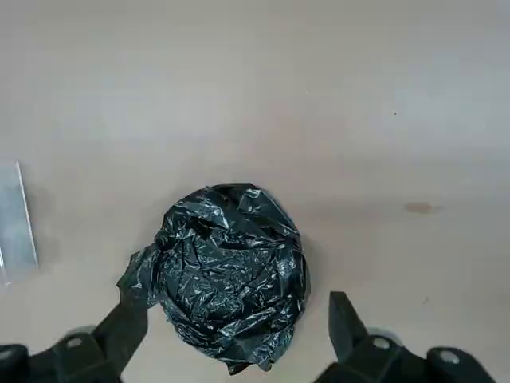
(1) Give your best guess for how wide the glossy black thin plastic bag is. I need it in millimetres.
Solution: ~327 millimeters
